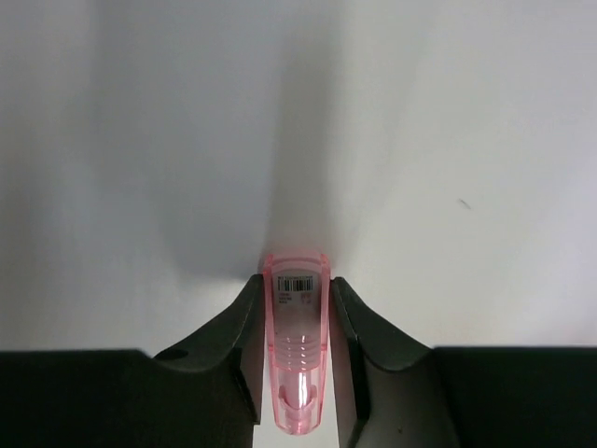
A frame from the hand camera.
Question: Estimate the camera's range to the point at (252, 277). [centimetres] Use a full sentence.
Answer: From the viewpoint of this photo, the point at (252, 277) is 13.7 cm away.

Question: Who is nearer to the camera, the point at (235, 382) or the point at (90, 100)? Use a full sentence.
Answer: Comparing how far the point at (235, 382) and the point at (90, 100) are from the camera, the nearer is the point at (235, 382).

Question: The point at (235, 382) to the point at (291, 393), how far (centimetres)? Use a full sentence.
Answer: The point at (291, 393) lies at a distance from the point at (235, 382) of about 8.7 cm.

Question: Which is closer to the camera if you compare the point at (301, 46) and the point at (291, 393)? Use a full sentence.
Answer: Out of the point at (301, 46) and the point at (291, 393), closest to the camera is the point at (301, 46).

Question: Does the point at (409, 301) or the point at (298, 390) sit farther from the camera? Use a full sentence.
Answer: Seen from the camera, of the point at (409, 301) and the point at (298, 390) the further one is the point at (409, 301).

